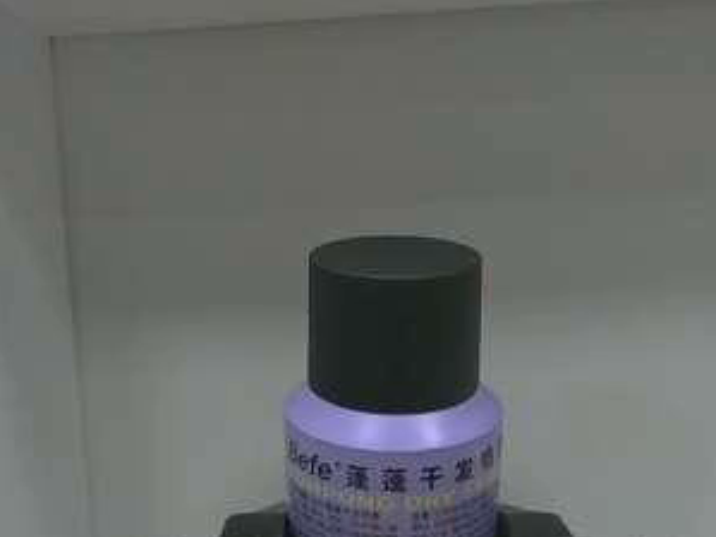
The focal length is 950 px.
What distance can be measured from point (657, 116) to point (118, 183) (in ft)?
0.505

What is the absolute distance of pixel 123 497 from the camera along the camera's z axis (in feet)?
0.898

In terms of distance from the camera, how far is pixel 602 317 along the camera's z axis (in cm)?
27.2

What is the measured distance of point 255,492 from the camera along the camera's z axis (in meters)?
0.275

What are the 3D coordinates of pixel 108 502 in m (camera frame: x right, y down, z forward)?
(-0.073, 0.069, 0.273)

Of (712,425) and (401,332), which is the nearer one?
(401,332)

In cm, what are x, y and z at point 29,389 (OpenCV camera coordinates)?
(-8.0, 3.0, 22.7)

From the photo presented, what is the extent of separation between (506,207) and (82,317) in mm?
126

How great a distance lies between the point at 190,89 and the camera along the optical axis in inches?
10.56

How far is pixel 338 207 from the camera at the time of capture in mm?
271

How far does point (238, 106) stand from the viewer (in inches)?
10.59

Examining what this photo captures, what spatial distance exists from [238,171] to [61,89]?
0.180ft

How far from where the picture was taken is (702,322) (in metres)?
0.271

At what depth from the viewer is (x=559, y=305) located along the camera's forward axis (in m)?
0.272

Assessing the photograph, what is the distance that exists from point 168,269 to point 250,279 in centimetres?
2.4

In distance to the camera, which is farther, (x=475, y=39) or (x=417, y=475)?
(x=475, y=39)
